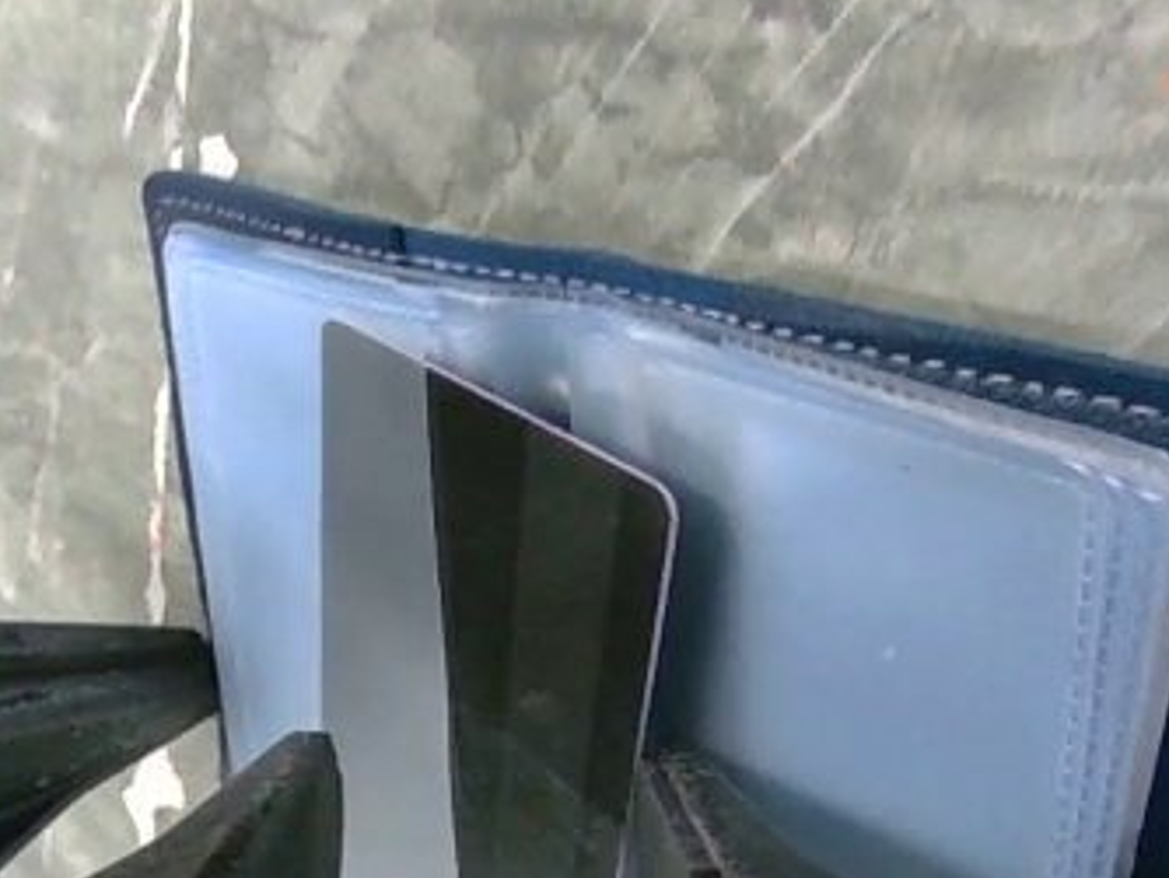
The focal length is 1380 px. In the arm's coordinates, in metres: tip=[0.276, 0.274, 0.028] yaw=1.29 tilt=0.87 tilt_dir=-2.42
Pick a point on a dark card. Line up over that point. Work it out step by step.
Dark card: at (554, 711)
Where the gripper would land: (547, 734)
Offset right in the picture ~ 0.001 m
Offset up in the picture ~ 0.003 m
Picture right, in the arm's axes = (cos(yaw), sin(yaw)) = (cos(1.29), sin(1.29)) = (0.277, 0.961)
Picture up, in the arm's axes = (-sin(yaw), cos(yaw)) = (-0.961, 0.277)
Move = offset right * picture right + offset up * picture up = 0.001 * (0.277, 0.961) + 0.003 * (-0.961, 0.277) = (-0.003, 0.002) m
Goal = tip + move = (0.276, 0.274) + (-0.003, 0.002) = (0.273, 0.276) m
Distance to move = sqrt((-0.003)**2 + 0.002**2) = 0.004 m
Lined up before the move (within 0.02 m)? 0.004 < 0.02, so yes
